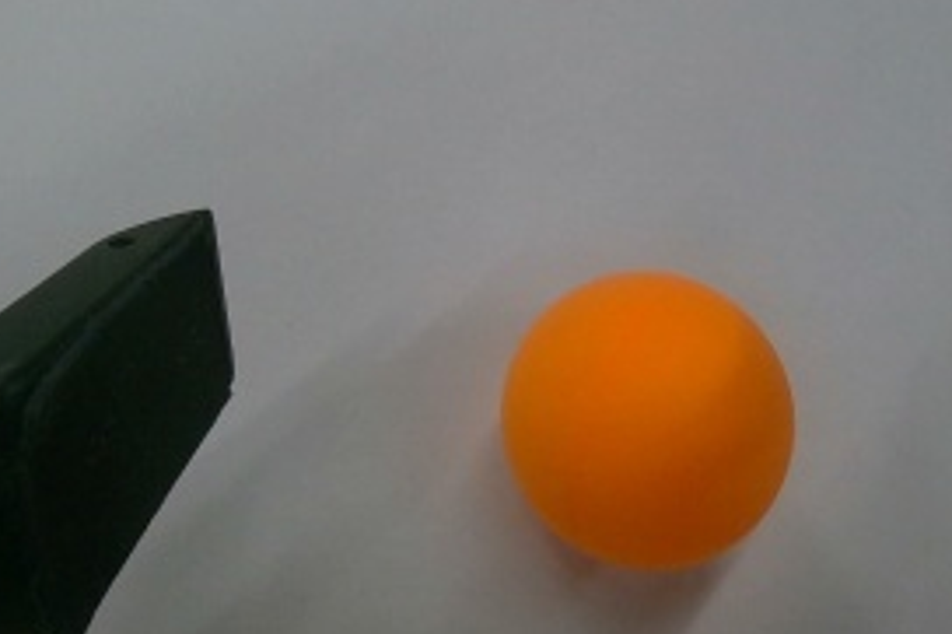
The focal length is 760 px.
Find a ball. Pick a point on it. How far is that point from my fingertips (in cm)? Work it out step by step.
Where the fingertips would meet: pixel (585, 241), depth ≈ 11.2 cm
Ball: pixel (645, 418), depth ≈ 9.4 cm
Ahead = object depth − fingertip depth = 9.4 − 11.2 = -1.8 cm
Right of the fingertips ≈ 0.6 cm
Down from the fingertips ≈ 2.1 cm
Total distance = √(ahead² + right² + down²) = √((-1.8)² + 0.6² + 2.1²) = 2.8 cm
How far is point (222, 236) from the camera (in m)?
0.137
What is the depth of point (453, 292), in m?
0.137
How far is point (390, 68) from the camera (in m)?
0.165
